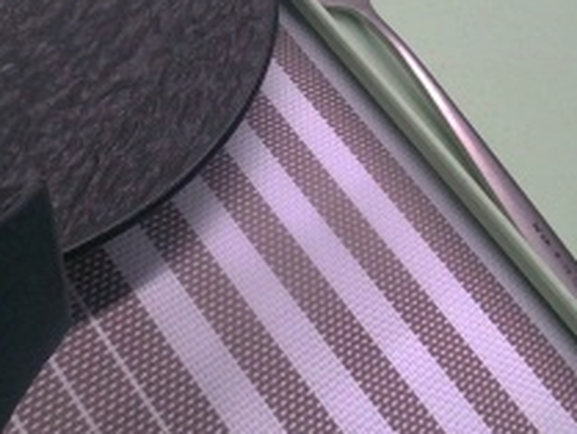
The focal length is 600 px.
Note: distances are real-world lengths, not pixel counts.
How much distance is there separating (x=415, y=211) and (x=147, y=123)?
84mm

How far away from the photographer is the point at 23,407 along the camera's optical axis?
0.462 ft

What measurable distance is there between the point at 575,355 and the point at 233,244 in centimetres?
10.8

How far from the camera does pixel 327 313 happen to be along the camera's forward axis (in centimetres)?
16.5

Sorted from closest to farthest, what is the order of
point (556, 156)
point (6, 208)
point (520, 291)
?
point (6, 208)
point (520, 291)
point (556, 156)

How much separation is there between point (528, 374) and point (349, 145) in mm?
89

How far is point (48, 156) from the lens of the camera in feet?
0.521

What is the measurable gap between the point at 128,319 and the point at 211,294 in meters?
0.022

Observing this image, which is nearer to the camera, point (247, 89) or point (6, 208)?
point (6, 208)

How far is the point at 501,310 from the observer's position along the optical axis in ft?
0.577

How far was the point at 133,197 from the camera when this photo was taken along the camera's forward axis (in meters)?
0.148

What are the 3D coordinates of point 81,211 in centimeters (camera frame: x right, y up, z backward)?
(-4.9, 0.1, -14.6)

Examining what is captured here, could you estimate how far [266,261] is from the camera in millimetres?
169

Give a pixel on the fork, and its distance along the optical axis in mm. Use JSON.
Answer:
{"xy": [473, 145], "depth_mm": 195}

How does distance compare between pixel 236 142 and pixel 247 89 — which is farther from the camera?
pixel 236 142

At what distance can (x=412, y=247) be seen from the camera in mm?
180

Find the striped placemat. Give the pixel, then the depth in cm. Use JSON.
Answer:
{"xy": [321, 382], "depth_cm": 15.6}

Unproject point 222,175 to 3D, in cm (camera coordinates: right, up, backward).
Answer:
(-1.9, 1.2, -18.0)

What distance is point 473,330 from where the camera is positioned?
6.74 inches
